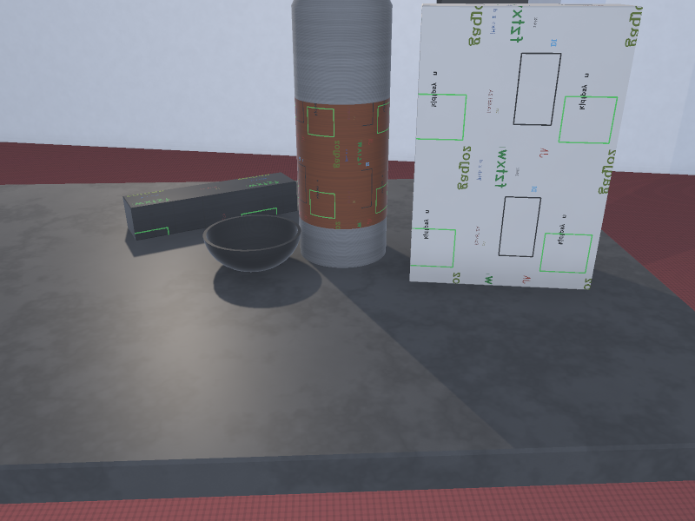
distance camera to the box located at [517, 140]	48.9cm
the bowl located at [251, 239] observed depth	61.6cm
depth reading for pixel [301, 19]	50.1cm
